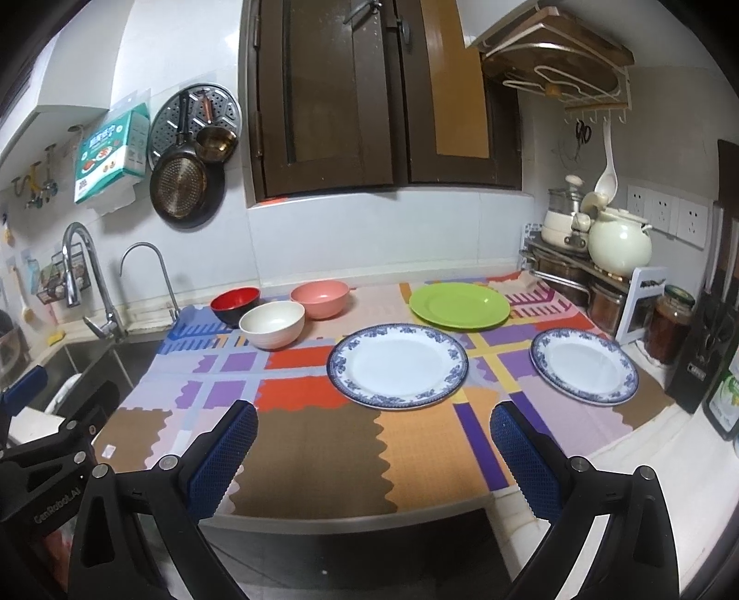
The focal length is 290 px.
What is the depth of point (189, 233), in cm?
60.2
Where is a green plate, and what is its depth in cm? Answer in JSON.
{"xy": [447, 305], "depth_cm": 61.5}
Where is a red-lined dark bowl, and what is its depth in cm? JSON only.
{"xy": [234, 298], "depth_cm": 62.1}
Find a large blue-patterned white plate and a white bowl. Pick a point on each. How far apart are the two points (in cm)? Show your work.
Large blue-patterned white plate: pixel (393, 365), depth ≈ 44.6 cm
White bowl: pixel (283, 330), depth ≈ 46.6 cm
Gap across the image ≈ 19.3 cm
Depth gap = 46.6 - 44.6 = 2.0 cm
Distance = √(gap across the image² + depth gap²) = √(19.3² + 2.0²) = 19.4 cm
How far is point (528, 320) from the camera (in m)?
0.542
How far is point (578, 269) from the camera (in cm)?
54.0
